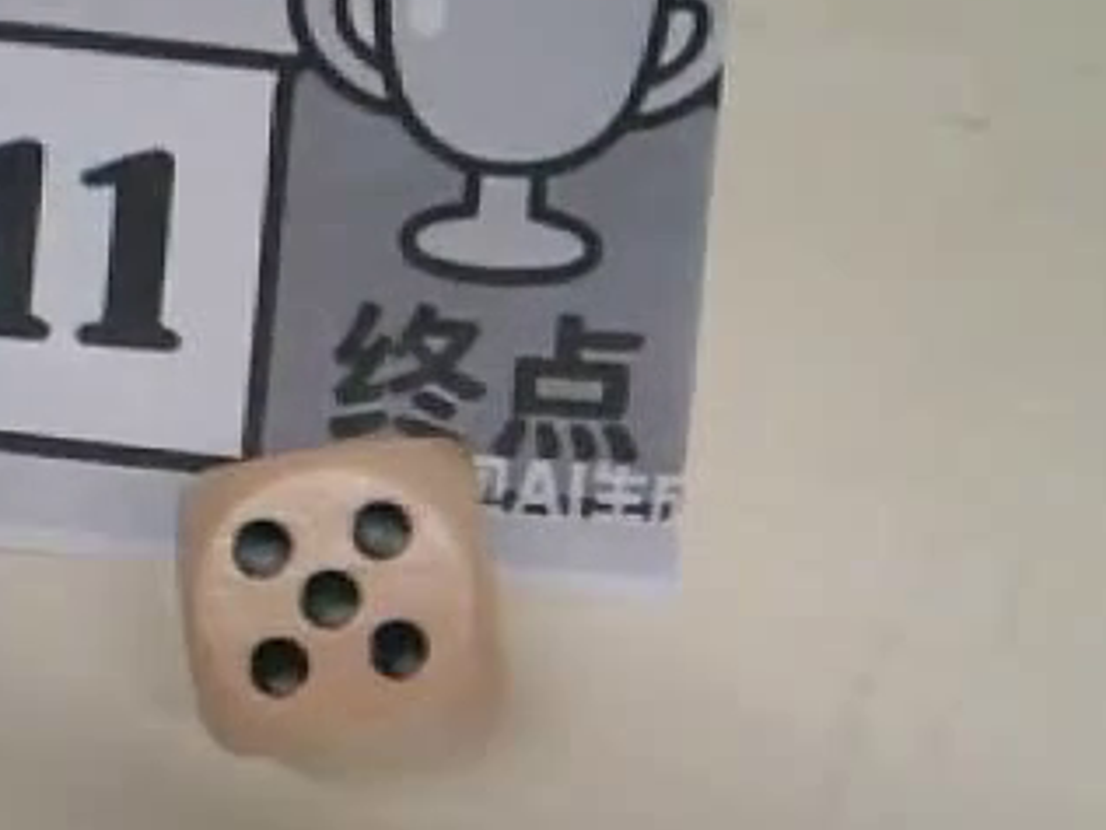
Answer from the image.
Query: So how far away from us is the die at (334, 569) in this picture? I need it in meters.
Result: 0.16 m.
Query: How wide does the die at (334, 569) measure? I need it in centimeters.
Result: My estimate is 3 cm.
